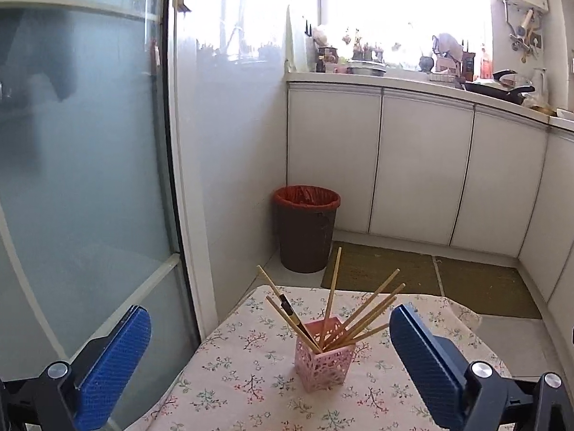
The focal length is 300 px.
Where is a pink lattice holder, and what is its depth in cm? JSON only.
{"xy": [325, 362], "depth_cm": 40.0}
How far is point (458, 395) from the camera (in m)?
0.060
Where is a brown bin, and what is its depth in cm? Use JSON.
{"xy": [306, 232], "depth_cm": 110.9}
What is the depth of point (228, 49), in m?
0.693
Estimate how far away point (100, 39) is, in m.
0.236
